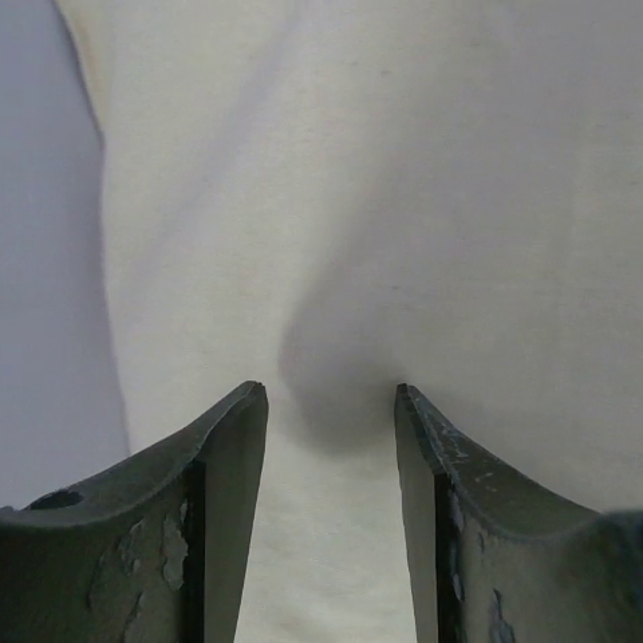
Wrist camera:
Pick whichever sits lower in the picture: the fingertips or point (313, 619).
point (313, 619)

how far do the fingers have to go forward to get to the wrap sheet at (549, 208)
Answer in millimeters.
about 21 millimeters

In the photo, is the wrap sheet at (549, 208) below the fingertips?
no

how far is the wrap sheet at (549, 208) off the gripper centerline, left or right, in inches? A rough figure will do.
right 2 inches

